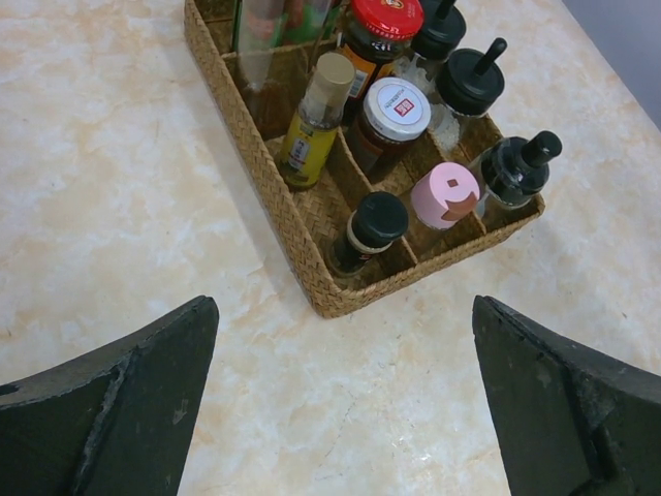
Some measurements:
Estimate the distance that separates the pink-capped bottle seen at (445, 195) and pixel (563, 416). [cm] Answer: 28.5 cm.
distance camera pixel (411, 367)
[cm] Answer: 41.4 cm.
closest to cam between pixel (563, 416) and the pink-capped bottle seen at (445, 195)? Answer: Pixel (563, 416).
